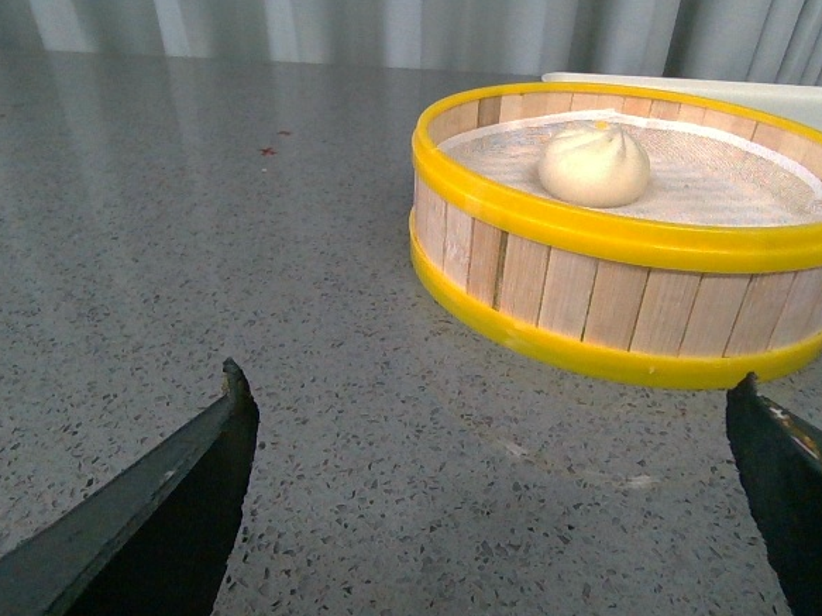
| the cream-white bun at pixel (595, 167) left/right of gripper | right |
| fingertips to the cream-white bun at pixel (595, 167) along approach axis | 19 centimeters |
